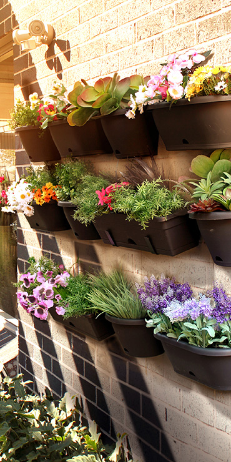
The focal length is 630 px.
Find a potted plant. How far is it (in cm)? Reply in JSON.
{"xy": [146, 218], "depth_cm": 242.6}
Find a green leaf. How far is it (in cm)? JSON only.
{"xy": [82, 116], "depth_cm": 264.7}
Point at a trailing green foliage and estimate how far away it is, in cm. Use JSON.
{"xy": [147, 201], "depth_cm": 243.3}
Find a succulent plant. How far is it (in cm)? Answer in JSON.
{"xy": [102, 97], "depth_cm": 253.3}
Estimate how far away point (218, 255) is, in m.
2.305
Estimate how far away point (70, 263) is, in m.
3.401
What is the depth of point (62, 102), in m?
2.925
